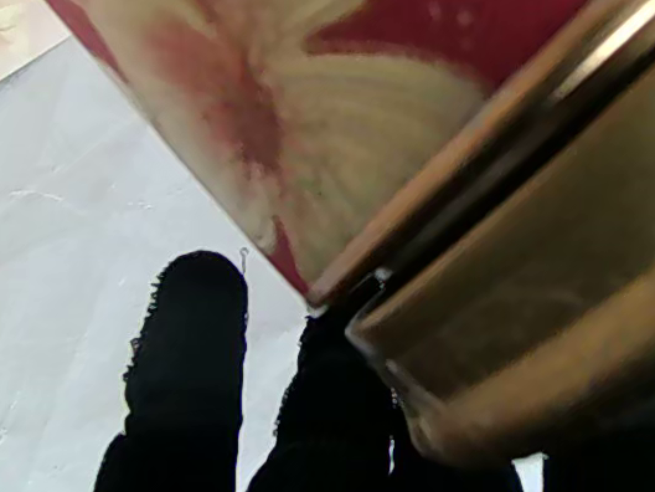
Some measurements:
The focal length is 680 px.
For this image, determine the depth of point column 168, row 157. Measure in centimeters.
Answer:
31.0 centimeters
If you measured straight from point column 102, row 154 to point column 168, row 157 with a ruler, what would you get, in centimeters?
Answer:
2.8 centimeters
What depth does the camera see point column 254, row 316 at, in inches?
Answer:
11.3 inches
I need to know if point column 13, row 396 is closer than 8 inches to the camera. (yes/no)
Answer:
no
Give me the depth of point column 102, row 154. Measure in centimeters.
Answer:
30.7 centimeters
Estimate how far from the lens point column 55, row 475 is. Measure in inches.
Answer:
10.9 inches
